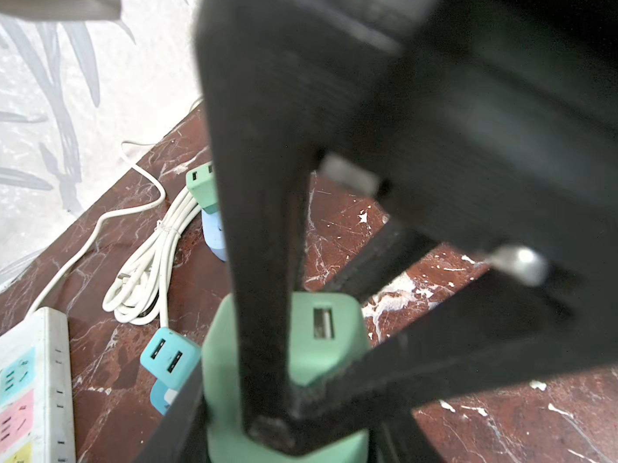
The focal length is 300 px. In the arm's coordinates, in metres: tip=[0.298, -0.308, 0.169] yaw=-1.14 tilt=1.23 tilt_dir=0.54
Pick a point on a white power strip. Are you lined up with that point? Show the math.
White power strip: pixel (18, 416)
Going straight down, the gripper lands at: (359, 434)
Error right in the picture ≈ -0.285 m
Error up in the picture ≈ 0.019 m
Picture right, in the arm's axes = (cos(yaw), sin(yaw)) = (cos(-1.14), sin(-1.14)) = (0.418, -0.909)
Picture up, in the arm's axes = (-sin(yaw), cos(yaw)) = (0.909, 0.418)
Move = error right × picture right + error up × picture up = -0.285 × (0.418, -0.909) + 0.019 × (0.909, 0.418) = (-0.102, 0.267) m
New position = tip + move = (0.298, -0.308) + (-0.102, 0.267) = (0.196, -0.041) m
Distance to move = √((-0.102)² + 0.267²) = 0.286 m
Lined up (within 0.02 m)? 0.286 ≥ 0.02, so no
